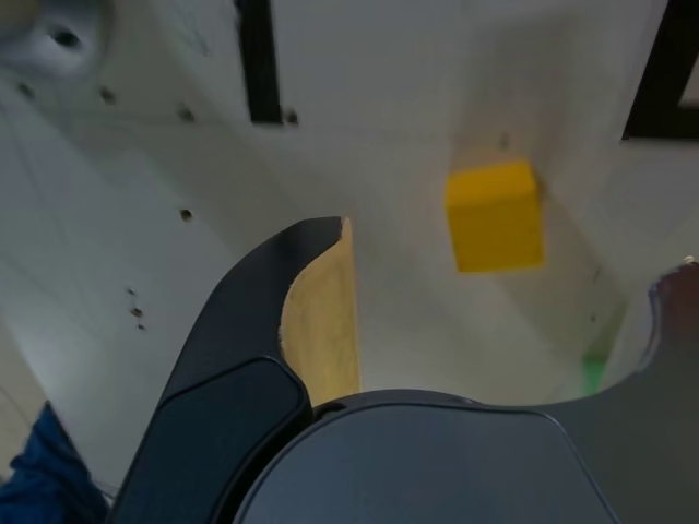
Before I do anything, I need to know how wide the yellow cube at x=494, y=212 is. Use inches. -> 1.6 inches
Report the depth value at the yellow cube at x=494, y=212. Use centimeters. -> 19.6 centimeters
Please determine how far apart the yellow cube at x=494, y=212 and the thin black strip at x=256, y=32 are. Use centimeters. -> 14.9 centimeters
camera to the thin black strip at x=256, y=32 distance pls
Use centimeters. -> 21.5 centimeters
